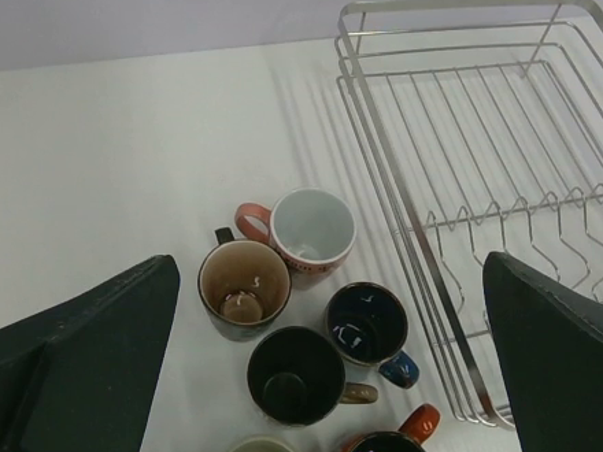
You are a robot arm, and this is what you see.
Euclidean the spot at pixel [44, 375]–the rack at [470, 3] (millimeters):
622
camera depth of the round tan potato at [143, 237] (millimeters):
no round tan potato visible
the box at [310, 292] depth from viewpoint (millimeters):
box not visible
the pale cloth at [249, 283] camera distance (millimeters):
no pale cloth in view
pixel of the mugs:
[313, 228]
